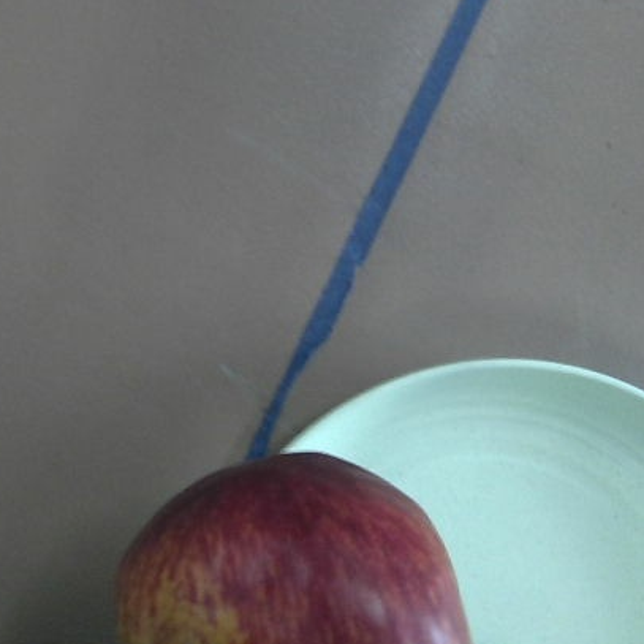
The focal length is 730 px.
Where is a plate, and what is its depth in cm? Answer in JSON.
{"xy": [579, 500], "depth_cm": 28.4}
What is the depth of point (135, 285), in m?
0.286
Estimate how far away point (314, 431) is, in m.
0.252
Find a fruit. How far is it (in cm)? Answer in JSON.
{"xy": [290, 592], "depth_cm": 16.7}
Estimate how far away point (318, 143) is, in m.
0.293
